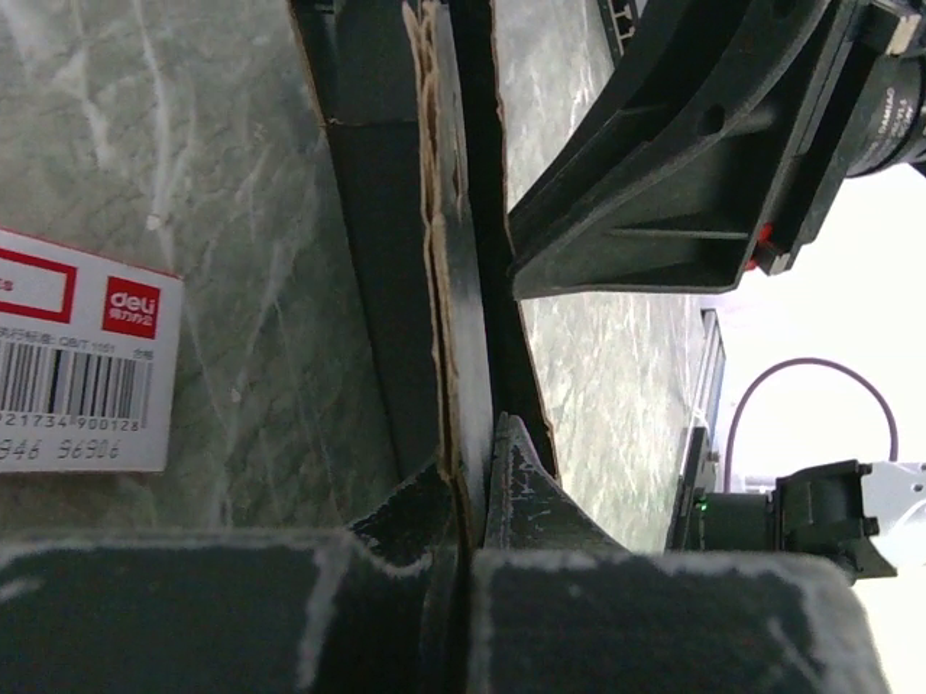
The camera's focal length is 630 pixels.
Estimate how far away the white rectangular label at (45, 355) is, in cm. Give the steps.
Real span ≈ 3.7 cm
Edge pixels: (45, 242), (45, 470)
Apparent span = 470 - 242 = 228 px
Depth = focal length × real span / apparent span = 630 × 3.7 / 228 = 10.2 cm
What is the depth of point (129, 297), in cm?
11.4
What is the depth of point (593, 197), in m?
0.191
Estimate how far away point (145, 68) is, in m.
0.135
